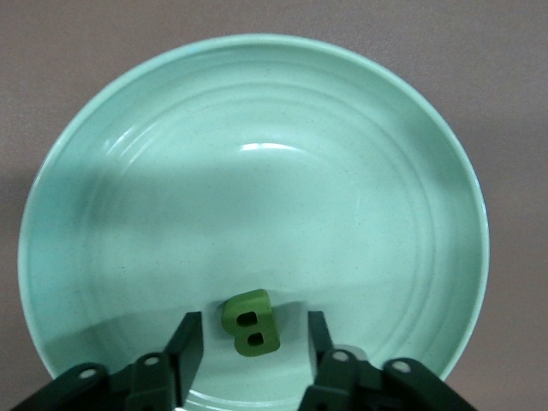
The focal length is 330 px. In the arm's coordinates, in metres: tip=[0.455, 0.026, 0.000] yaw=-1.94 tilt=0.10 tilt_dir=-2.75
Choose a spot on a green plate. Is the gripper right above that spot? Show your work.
Green plate: at (272, 163)
Spot straight below the gripper: (254, 327)
Error right in the image: about 0.011 m
Error up in the image: about 0.080 m
Image right, in the arm's axes = (cos(yaw), sin(yaw)) = (cos(-1.94), sin(-1.94)) = (-0.361, -0.933)
Image up, in the arm's axes = (-sin(yaw), cos(yaw)) = (0.933, -0.361)
Move = error right * image right + error up * image up = 0.011 * (-0.361, -0.933) + 0.080 * (0.933, -0.361) = (0.071, -0.039) m
Target = tip + move = (0.455, 0.026) + (0.071, -0.039) = (0.526, -0.013) m
Length of the move = sqrt(0.071^2 + (-0.039)^2) = 0.081 m
Lined up (within 0.02 m)? 0.081 >= 0.02, so no
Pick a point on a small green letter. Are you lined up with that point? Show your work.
Small green letter: at (248, 318)
Spot straight below the gripper: (254, 327)
Error right in the image: about -0.003 m
Error up in the image: about 0.007 m
Image right, in the arm's axes = (cos(yaw), sin(yaw)) = (cos(-1.94), sin(-1.94)) = (-0.361, -0.933)
Image up, in the arm's axes = (-sin(yaw), cos(yaw)) = (0.933, -0.361)
Move = error right * image right + error up * image up = -0.003 * (-0.361, -0.933) + 0.007 * (0.933, -0.361) = (0.008, 0.000) m
Target = tip + move = (0.455, 0.026) + (0.008, 0.000) = (0.463, 0.026) m
Length of the move = sqrt(0.008^2 + 0.000^2) = 0.008 m
Lined up (within 0.02 m)? 0.008 < 0.02, so yes
